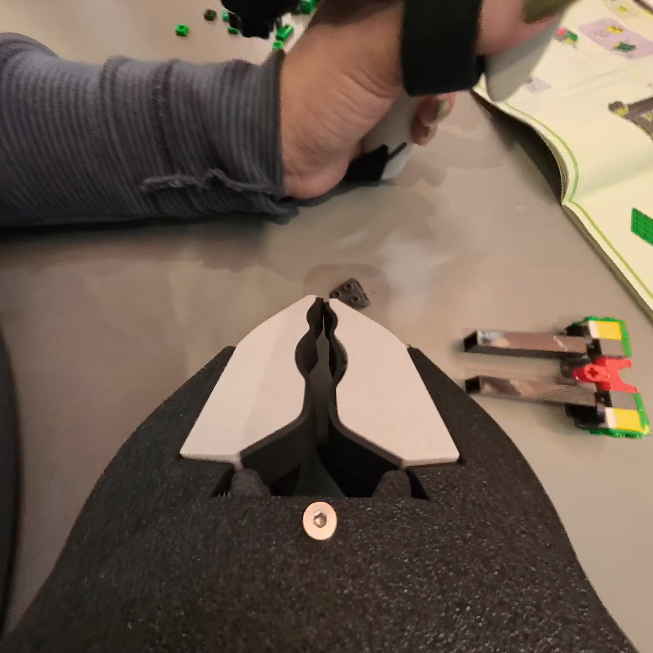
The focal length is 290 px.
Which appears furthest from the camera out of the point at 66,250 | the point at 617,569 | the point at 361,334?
the point at 66,250

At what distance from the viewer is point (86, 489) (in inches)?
5.25

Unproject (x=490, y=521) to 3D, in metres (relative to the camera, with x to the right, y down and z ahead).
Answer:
(0.030, 0.036, 0.054)

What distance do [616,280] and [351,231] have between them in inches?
6.06

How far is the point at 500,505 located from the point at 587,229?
0.192 meters

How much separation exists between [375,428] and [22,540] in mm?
173

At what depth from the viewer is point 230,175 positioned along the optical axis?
0.431 ft

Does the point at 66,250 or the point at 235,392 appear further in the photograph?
the point at 66,250

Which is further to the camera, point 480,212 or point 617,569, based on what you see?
point 480,212

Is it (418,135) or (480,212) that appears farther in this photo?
(480,212)

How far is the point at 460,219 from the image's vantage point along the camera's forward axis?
0.178 meters

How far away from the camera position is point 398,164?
0.545 ft

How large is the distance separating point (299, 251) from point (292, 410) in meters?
0.118

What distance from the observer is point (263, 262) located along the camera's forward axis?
168 millimetres

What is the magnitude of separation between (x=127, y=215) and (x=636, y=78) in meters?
0.338

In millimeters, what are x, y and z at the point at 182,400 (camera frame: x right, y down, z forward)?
(-38, 19, 76)

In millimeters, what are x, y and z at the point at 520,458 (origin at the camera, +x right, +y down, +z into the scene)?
(43, 29, 65)

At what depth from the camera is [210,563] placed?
45mm

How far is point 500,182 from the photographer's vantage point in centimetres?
18.5

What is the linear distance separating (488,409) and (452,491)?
104 millimetres

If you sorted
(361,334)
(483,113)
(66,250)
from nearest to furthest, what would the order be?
(361,334), (66,250), (483,113)

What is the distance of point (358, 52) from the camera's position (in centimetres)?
10.1

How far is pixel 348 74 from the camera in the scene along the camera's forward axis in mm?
106
